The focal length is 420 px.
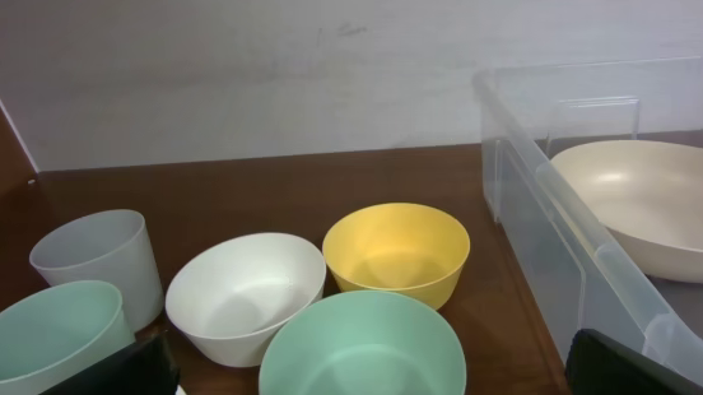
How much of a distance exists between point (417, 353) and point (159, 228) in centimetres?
34.6

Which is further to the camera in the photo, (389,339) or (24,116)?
(24,116)

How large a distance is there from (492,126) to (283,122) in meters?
0.331

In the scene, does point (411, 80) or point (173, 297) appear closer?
point (173, 297)

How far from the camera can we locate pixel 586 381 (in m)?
0.085

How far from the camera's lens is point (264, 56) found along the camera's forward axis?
1.857 feet

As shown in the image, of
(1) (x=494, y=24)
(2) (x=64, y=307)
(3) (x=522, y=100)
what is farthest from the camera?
(1) (x=494, y=24)

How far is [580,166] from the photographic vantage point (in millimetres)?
431

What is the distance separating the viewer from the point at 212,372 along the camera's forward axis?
0.985 feet

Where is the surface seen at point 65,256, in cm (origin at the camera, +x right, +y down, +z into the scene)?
(-22.2, 4.6, 33.1)

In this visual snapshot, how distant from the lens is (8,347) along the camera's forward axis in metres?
0.253

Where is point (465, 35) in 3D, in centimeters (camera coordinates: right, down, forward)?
(15.0, -21.3, 53.8)

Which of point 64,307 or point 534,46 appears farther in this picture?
point 534,46

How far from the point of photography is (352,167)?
1.891 ft

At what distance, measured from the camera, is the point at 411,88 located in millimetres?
577

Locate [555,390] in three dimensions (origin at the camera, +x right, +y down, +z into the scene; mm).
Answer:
(132, 124, 255)

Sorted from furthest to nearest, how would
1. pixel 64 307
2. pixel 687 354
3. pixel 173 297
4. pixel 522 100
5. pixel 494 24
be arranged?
pixel 494 24
pixel 522 100
pixel 173 297
pixel 64 307
pixel 687 354

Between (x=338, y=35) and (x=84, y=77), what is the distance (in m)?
0.357

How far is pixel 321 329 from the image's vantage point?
0.927ft

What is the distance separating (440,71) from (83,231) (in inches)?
17.70

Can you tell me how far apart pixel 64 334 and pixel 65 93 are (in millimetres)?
460

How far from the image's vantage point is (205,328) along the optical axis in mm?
335

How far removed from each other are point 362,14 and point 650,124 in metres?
0.366
